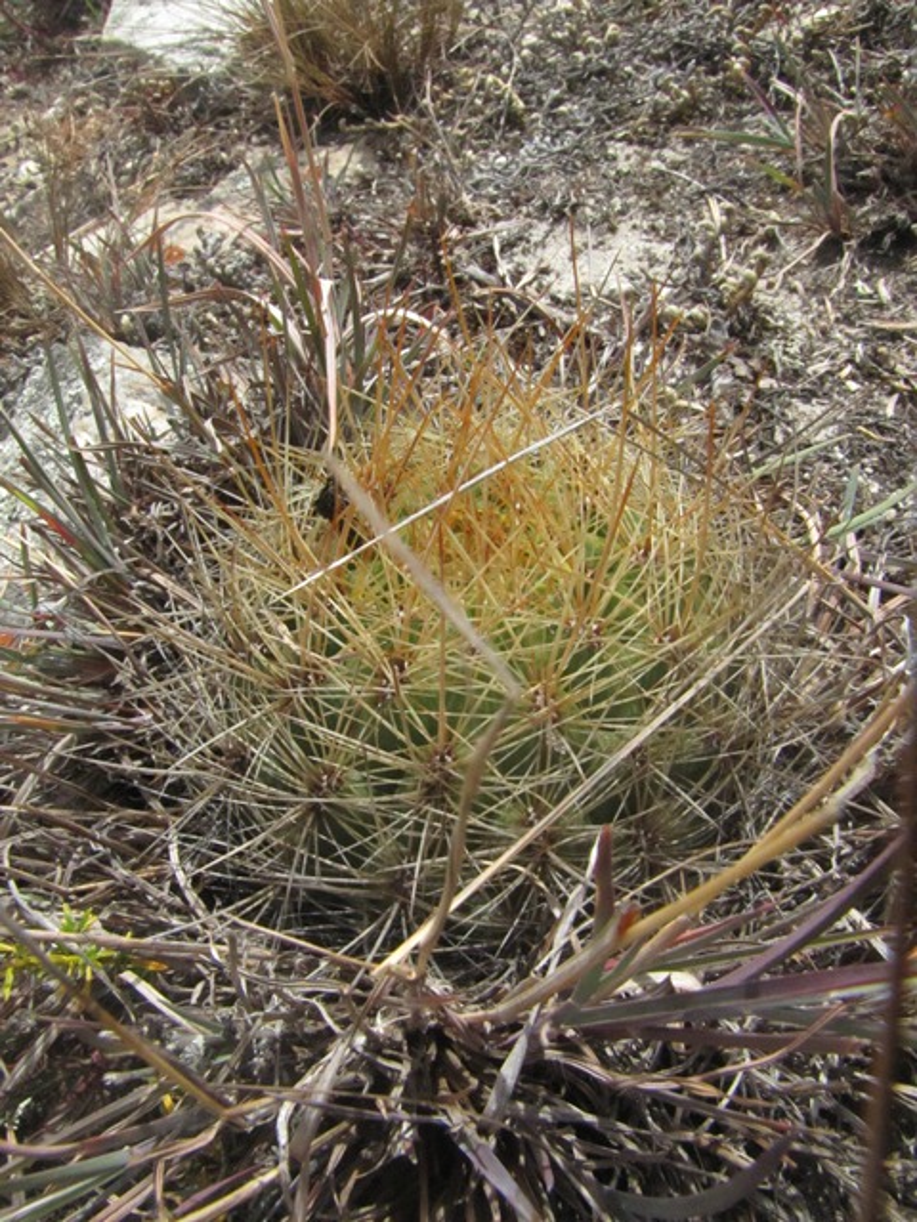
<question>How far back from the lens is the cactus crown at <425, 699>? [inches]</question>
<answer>Maybe 19.0 inches.</answer>
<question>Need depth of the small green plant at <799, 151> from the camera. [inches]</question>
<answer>27.9 inches or so.</answer>
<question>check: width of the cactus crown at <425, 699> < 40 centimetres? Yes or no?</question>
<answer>Yes.</answer>
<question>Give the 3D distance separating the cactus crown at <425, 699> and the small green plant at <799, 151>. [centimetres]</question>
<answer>approx 36.1 centimetres</answer>
